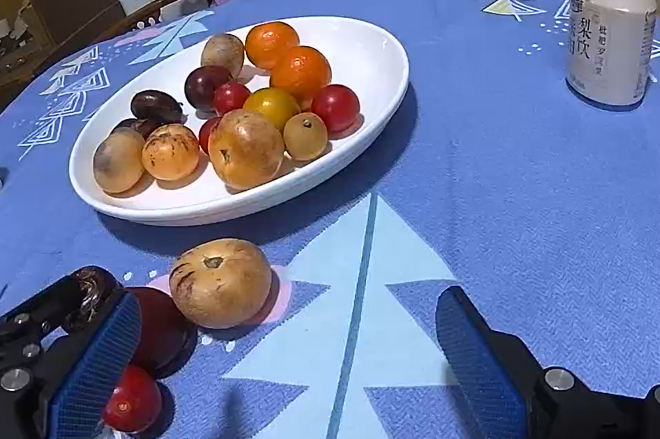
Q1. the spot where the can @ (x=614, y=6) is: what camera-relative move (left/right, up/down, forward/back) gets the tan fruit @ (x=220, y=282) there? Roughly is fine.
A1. right by 9 in / up by 6 in / forward by 0 in

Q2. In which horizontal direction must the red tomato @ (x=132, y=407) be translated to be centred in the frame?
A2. right

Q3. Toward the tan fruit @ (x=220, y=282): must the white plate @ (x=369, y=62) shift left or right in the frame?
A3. left

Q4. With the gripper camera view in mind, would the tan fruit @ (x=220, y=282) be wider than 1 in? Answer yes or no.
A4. yes

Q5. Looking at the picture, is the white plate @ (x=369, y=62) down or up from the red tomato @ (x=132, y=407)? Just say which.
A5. up

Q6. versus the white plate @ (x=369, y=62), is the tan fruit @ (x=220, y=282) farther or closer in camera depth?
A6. closer

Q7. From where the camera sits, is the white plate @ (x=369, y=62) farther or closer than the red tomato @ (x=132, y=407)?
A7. farther

